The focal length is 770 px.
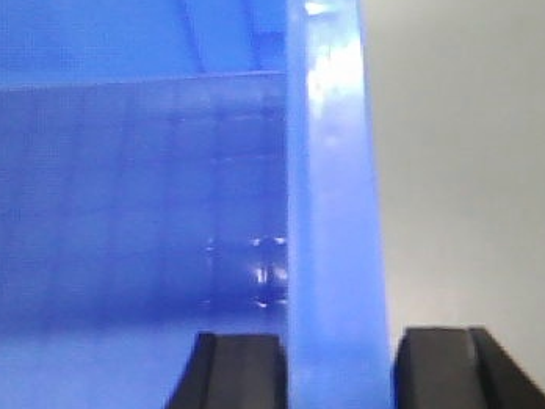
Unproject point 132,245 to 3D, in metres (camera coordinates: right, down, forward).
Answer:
(-0.054, 0.016, 0.311)

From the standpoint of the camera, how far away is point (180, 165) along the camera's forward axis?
0.336 m

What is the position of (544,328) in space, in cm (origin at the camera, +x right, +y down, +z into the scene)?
(44.4, 20.3, 125.5)

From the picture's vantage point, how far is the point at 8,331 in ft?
0.974

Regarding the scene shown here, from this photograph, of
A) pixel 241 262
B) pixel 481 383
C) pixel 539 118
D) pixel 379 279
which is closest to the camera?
pixel 481 383

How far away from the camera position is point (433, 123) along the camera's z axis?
1.503 meters

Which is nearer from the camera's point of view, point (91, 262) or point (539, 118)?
point (91, 262)

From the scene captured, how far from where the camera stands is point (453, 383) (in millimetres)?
101

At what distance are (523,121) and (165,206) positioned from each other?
128.1 cm

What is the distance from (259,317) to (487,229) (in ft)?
3.758

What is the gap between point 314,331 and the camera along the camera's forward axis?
0.110m

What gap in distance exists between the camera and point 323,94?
144mm

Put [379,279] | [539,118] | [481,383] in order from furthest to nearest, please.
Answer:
[539,118]
[379,279]
[481,383]

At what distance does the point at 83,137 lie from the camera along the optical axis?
1.118 feet

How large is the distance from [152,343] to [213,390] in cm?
17.6

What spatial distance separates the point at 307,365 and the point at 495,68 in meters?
1.546

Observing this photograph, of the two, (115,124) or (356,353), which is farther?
(115,124)

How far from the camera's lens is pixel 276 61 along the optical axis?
330 millimetres

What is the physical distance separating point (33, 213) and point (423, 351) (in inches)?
10.01

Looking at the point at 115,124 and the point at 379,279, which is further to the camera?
the point at 115,124

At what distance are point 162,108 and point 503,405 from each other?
261mm

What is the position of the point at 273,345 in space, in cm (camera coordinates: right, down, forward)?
(0.0, 1.9, 10.9)

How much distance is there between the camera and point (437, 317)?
50.73 inches
